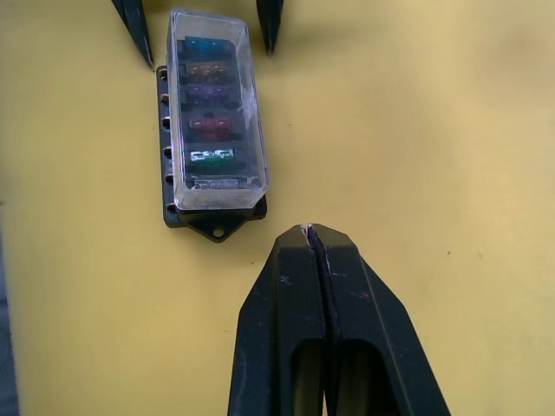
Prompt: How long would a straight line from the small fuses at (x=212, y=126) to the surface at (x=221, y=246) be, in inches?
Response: 2.4 inches.

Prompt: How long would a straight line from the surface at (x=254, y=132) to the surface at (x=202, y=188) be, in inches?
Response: 1.5 inches.

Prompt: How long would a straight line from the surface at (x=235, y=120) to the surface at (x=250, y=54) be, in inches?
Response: 1.6 inches.

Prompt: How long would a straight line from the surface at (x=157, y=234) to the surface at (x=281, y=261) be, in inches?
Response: 4.7 inches.

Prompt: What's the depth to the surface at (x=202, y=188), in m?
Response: 0.148 metres.

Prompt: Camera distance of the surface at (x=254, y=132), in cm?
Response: 16.4 centimetres.

